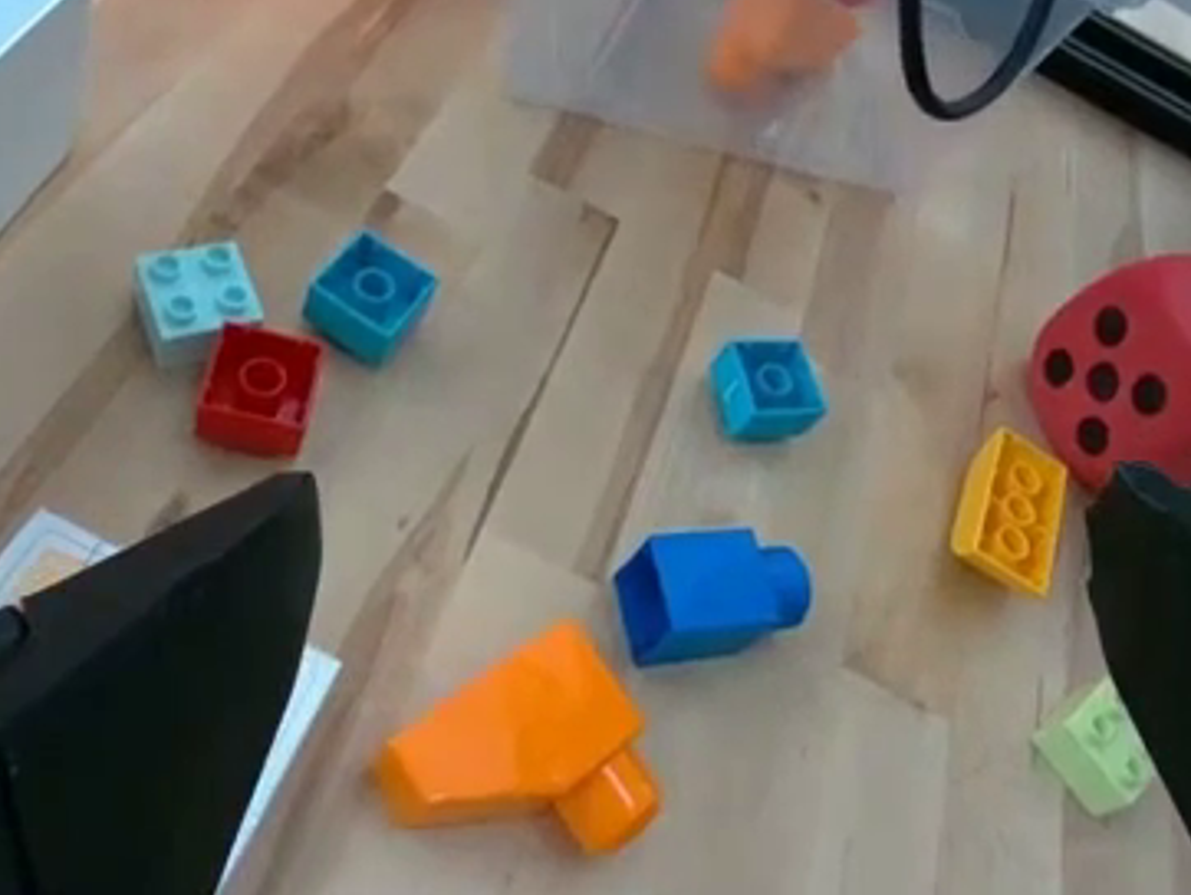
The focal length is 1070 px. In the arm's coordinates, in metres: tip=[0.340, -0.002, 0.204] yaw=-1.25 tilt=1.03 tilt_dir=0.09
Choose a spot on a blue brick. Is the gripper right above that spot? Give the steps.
Blue brick: pixel (712, 590)
Going straight down, the gripper lands at: (344, 876)
Gap right in the picture ≈ 0.095 m
Gap up in the picture ≈ 0.080 m
Picture right, in the arm's axes = (cos(yaw), sin(yaw)) = (cos(-1.25), sin(-1.25)) = (0.315, -0.949)
Picture up, in the arm's axes = (-sin(yaw), cos(yaw)) = (0.949, 0.315)
Move = gap right * picture right + gap up * picture up = 0.095 * (0.315, -0.949) + 0.080 * (0.949, 0.315) = (0.106, -0.065) m
Target = tip + move = (0.340, -0.002) + (0.106, -0.065) = (0.446, -0.067) m
Distance to move = sqrt(0.106^2 + (-0.065)^2) = 0.124 m
Lined up (within 0.02 m)? 0.124 >= 0.02, so no
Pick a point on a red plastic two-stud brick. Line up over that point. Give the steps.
Red plastic two-stud brick: pixel (251, 399)
Going straight down, the gripper lands at: (344, 876)
Gap right in the picture ≈ -0.048 m
Gap up in the picture ≈ 0.122 m
Picture right, in the arm's axes = (cos(yaw), sin(yaw)) = (cos(-1.25), sin(-1.25)) = (0.315, -0.949)
Picture up, in the arm's axes = (-sin(yaw), cos(yaw)) = (0.949, 0.315)
Move = gap right * picture right + gap up * picture up = -0.048 * (0.315, -0.949) + 0.122 * (0.949, 0.315) = (0.101, 0.084) m
Target = tip + move = (0.340, -0.002) + (0.101, 0.084) = (0.441, 0.082) m
Distance to move = sqrt(0.101^2 + 0.084^2) = 0.131 m
Lined up before the move (within 0.02 m)? 0.131 >= 0.02, so no
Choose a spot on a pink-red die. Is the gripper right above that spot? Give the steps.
Pink-red die: pixel (1172, 360)
Going straight down, the gripper lands at: (344, 876)
Gap right in the picture ≈ 0.280 m
Gap up in the picture ≈ 0.183 m
Picture right, in the arm's axes = (cos(yaw), sin(yaw)) = (cos(-1.25), sin(-1.25)) = (0.315, -0.949)
Picture up, in the arm's axes = (-sin(yaw), cos(yaw)) = (0.949, 0.315)
Move = gap right * picture right + gap up * picture up = 0.280 * (0.315, -0.949) + 0.183 * (0.949, 0.315) = (0.262, -0.208) m
Target = tip + move = (0.340, -0.002) + (0.262, -0.208) = (0.602, -0.210) m
Distance to move = sqrt(0.262^2 + (-0.208)^2) = 0.335 m
Lined up (within 0.02 m)? 0.335 >= 0.02, so no
